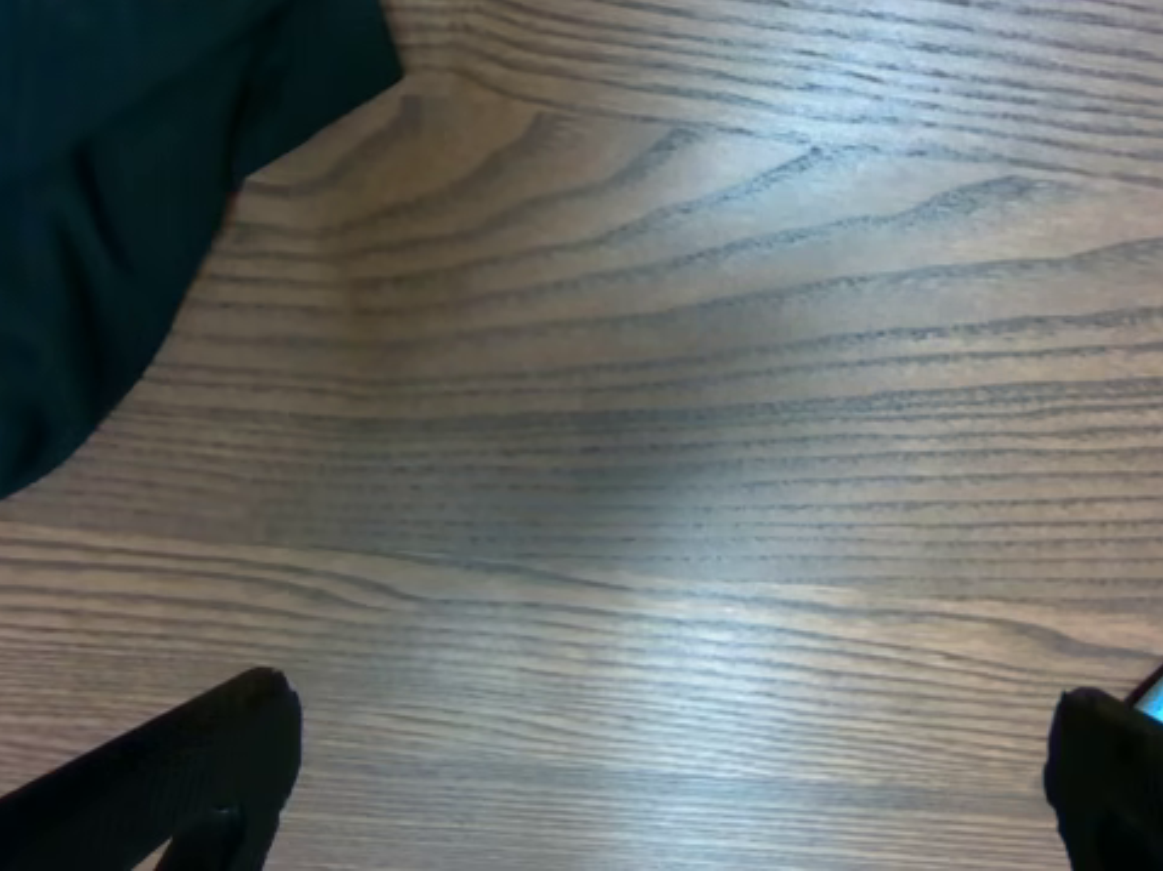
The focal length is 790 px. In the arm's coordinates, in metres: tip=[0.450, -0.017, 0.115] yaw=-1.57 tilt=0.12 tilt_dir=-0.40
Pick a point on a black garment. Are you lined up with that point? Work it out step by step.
Black garment: at (98, 110)
Where the gripper would land: (655, 410)
Gap right in the image ≈ -0.113 m
Gap up in the image ≈ 0.072 m
Image right, in the arm's axes = (cos(yaw), sin(yaw)) = (cos(-1.57), sin(-1.57)) = (0.001, -1.000)
Image up, in the arm's axes = (-sin(yaw), cos(yaw)) = (1.000, 0.001)
Move = gap right × image right + gap up × image up = -0.113 × (0.001, -1.000) + 0.072 × (1.000, 0.001) = (0.072, 0.113) m
Goal = tip + move = (0.450, -0.017) + (0.072, 0.113) = (0.522, 0.096) m
Distance to move = √(0.072² + 0.113²) = 0.134 m
Lined up (within 0.02 m)? 0.134 ≥ 0.02, so no
